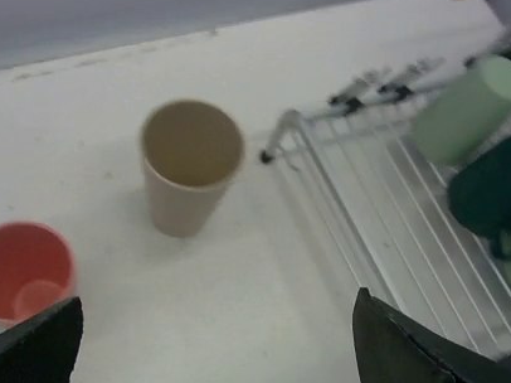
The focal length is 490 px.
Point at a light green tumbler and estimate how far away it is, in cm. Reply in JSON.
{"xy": [477, 103], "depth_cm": 47.2}
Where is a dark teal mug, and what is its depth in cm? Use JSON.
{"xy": [502, 193], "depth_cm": 46.7}
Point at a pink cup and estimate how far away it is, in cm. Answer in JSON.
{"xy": [18, 268], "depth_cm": 39.9}
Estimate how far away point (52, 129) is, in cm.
51.5
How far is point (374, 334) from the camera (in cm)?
12.3
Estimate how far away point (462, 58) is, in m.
0.686
